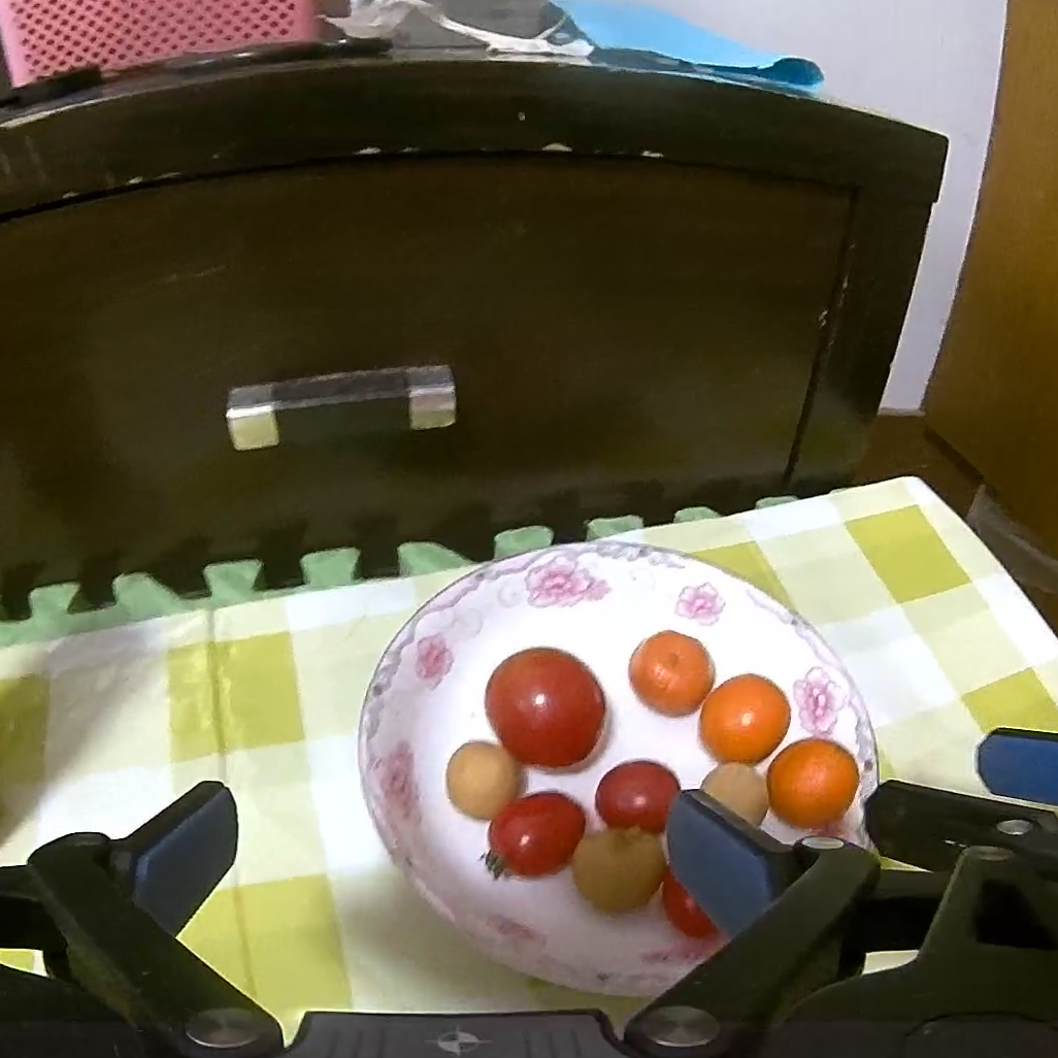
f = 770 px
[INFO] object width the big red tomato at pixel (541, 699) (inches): 1.6
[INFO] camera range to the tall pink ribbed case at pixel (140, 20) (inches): 13.4
